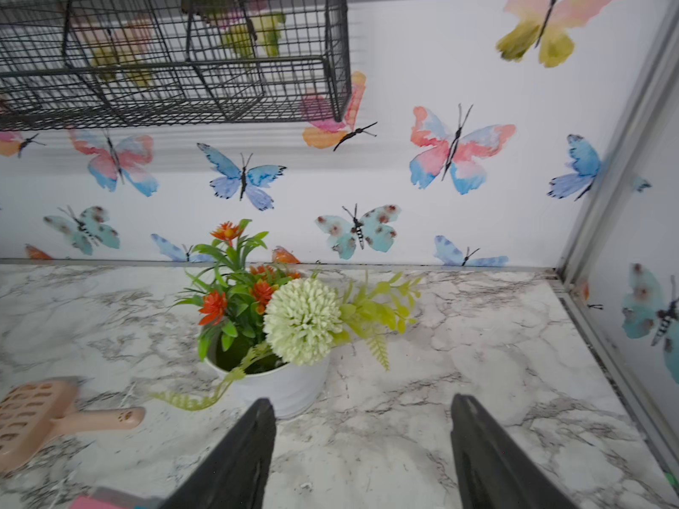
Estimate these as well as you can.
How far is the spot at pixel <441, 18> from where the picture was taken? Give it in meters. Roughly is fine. 0.33
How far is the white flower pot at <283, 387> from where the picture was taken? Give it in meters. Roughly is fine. 0.27
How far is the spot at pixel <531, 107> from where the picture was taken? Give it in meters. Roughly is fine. 0.37
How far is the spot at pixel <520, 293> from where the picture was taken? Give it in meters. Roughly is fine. 0.44
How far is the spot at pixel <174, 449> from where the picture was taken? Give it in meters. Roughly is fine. 0.32
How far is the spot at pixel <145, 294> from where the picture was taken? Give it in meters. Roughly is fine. 0.52
